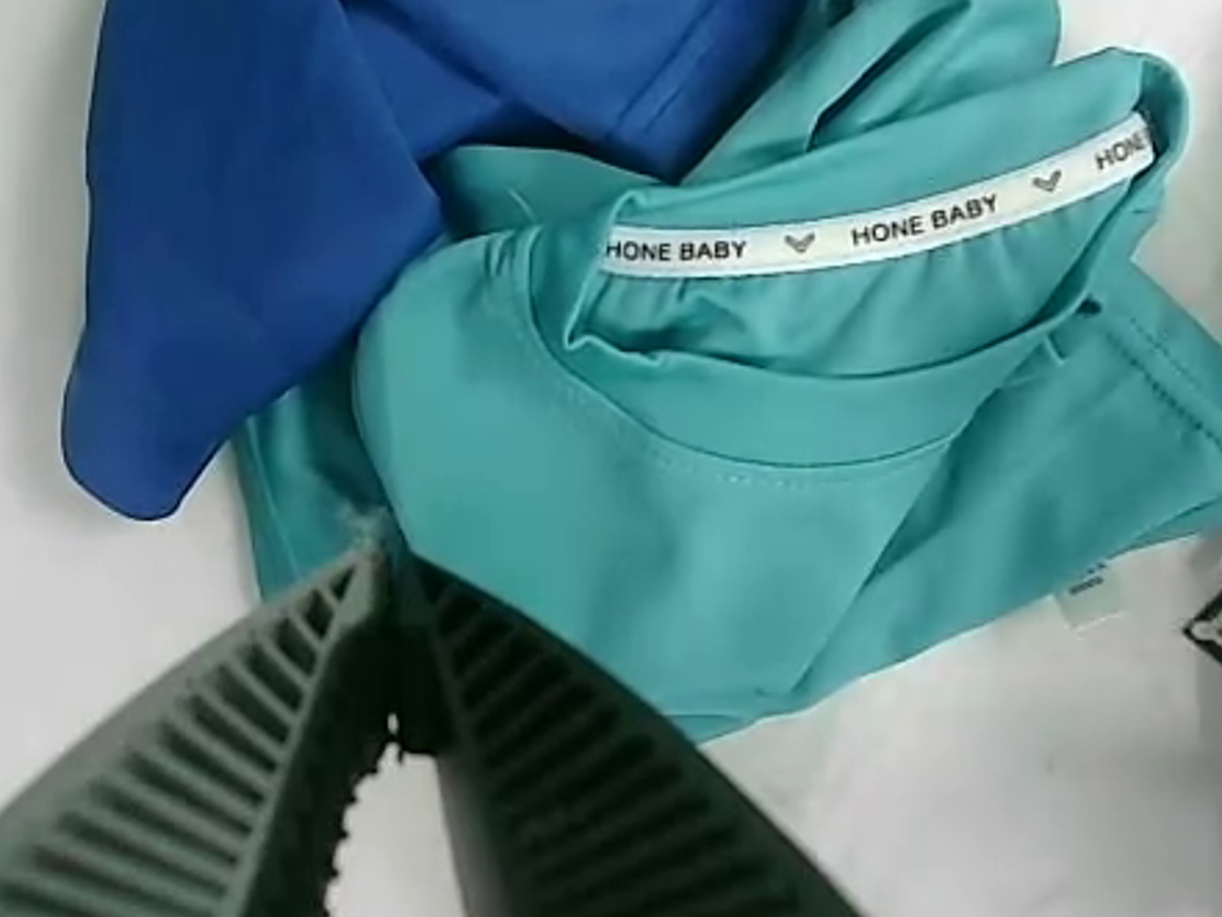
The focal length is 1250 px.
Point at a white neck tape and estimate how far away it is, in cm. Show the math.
Pixel: (926, 225)
Endpoints: (612, 273), (1154, 158)
Size in the image = sqrt((1154 - 612)**2 + (273 - 158)**2) = 554 px
True size ~ 10.8 cm
Distance = focal length * true size / size in the image = 1250 * 10.8 / 554 = 24.4 cm
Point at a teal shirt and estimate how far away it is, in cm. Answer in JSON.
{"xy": [760, 477], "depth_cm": 24.9}
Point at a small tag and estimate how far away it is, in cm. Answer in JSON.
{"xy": [1093, 599], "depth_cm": 27.2}
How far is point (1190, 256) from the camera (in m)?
0.281
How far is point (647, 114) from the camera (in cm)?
27.1
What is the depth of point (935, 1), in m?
0.245
